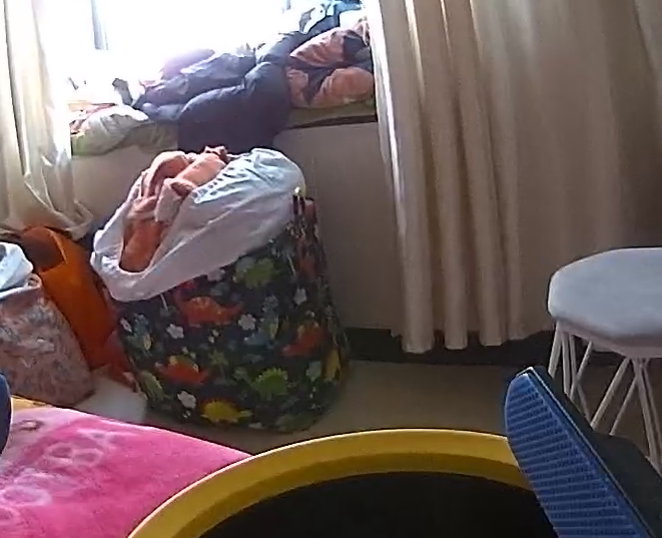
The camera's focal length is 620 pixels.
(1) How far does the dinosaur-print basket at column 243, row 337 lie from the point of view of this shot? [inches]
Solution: Somewhere near 50.2in.
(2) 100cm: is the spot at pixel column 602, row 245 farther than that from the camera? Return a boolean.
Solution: True
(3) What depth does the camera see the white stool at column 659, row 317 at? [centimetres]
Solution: It's about 68.5cm away.
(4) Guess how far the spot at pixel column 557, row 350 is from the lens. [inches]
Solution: The camera is 34.1in from the spot at pixel column 557, row 350.
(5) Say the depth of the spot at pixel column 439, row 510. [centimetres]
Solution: 36.3cm, roughly.
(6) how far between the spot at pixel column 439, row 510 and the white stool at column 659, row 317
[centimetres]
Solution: Close to 47.5cm.
